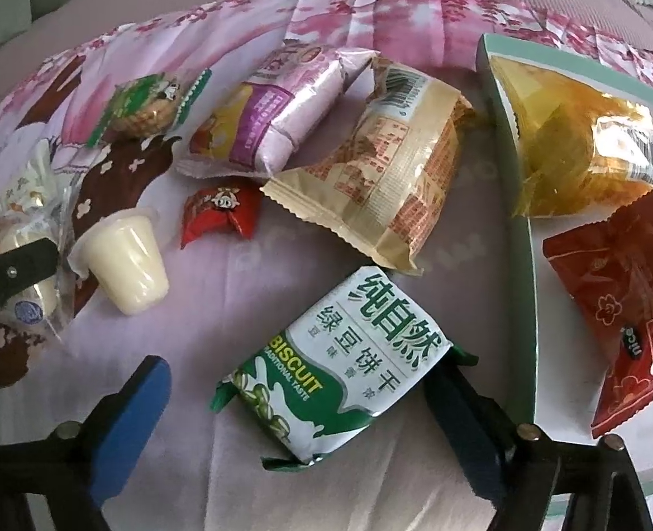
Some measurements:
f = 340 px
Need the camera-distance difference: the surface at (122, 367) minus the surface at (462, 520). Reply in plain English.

The distance from the camera to the surface at (122, 367) minus the distance to the surface at (462, 520) comes out to 3.8 centimeters.

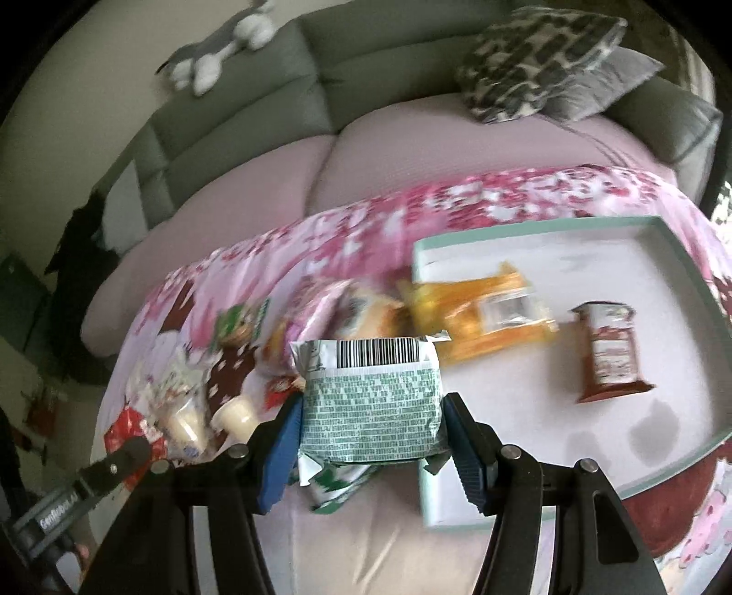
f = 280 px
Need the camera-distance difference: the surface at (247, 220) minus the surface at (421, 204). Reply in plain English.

The distance from the camera to the surface at (247, 220) minus the distance to the surface at (421, 204) comes out to 19.4 centimeters.

